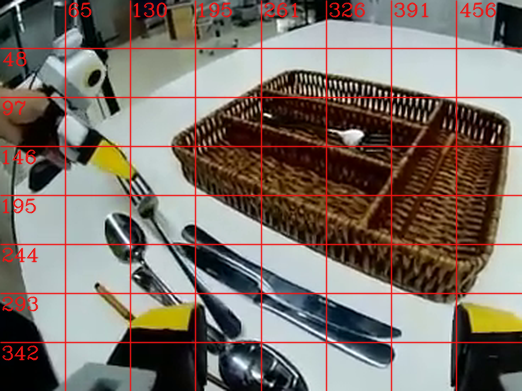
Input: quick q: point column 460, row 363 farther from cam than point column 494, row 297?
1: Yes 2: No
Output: 2
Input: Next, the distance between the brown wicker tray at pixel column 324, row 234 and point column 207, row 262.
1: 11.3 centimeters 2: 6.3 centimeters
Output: 1
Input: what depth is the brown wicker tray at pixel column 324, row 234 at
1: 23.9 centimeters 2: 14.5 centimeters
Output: 1
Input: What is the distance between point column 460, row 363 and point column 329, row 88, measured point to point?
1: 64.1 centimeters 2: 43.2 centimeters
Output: 2
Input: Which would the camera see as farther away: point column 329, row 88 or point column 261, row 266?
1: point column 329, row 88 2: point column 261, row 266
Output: 1
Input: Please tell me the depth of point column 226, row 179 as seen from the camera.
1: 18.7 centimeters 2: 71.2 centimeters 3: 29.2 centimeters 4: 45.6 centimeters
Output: 3
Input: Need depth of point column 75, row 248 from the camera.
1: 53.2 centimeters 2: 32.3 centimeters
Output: 2
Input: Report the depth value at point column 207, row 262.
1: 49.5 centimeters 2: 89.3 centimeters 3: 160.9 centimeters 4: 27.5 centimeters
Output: 4
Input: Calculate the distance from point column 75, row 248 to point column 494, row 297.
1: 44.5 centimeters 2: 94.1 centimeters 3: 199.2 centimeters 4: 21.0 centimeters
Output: 1
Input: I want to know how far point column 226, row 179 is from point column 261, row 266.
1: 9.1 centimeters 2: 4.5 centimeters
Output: 1
